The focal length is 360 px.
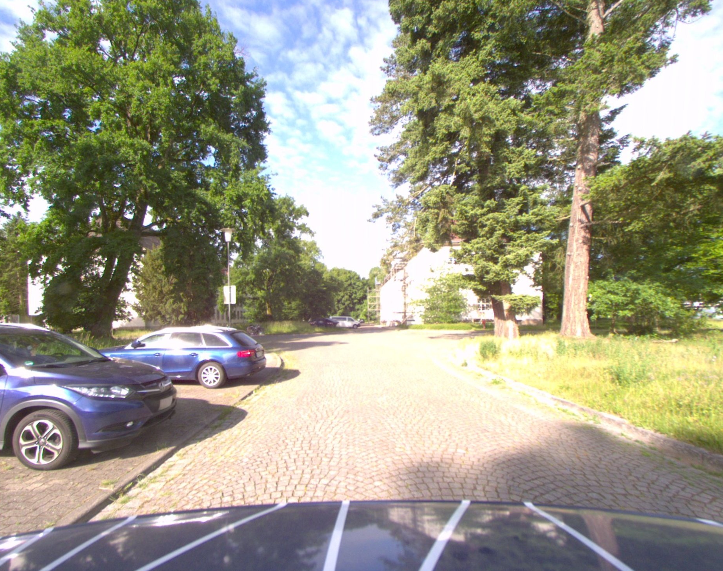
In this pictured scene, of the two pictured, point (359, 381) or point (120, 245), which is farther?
point (120, 245)

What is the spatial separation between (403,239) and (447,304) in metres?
25.6

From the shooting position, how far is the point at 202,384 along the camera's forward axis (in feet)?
26.3

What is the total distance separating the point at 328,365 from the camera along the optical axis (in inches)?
503

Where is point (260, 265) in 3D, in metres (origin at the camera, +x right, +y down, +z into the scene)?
(-15.85, -2.89, 55.64)

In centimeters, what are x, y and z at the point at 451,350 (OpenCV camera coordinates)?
(468, 345, 1857)

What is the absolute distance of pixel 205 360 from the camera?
8.03 meters

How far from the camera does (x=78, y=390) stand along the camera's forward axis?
3.84 meters

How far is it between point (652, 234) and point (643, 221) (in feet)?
16.1

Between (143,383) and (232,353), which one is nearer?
(143,383)

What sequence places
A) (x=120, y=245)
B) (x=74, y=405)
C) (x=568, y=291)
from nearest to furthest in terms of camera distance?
1. (x=74, y=405)
2. (x=568, y=291)
3. (x=120, y=245)

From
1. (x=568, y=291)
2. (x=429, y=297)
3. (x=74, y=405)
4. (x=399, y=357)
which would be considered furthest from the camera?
(x=429, y=297)

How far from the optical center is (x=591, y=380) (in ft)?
23.5

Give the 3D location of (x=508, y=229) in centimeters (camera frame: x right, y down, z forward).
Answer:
(601, -222, 1522)

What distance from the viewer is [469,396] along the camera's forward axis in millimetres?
7682

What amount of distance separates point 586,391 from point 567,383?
70 cm

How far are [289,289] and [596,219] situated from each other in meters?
46.9

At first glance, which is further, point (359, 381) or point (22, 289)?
point (22, 289)

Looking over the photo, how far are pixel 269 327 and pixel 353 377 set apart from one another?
127ft

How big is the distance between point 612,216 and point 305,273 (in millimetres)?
48787

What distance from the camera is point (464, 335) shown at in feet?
105

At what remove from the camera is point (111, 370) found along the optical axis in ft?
16.1

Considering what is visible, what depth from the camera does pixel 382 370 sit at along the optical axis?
11271 mm
